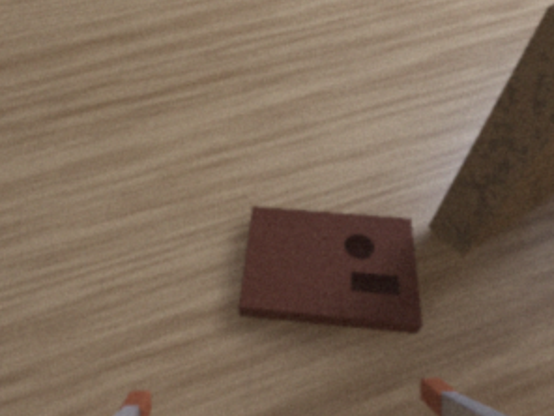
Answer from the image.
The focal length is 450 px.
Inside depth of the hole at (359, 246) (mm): 8
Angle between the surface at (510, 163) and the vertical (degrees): 0
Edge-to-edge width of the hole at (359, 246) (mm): 16
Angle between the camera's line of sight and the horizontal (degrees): 51
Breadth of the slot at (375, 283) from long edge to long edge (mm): 11
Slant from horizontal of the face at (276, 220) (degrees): 0
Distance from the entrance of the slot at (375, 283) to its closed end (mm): 9
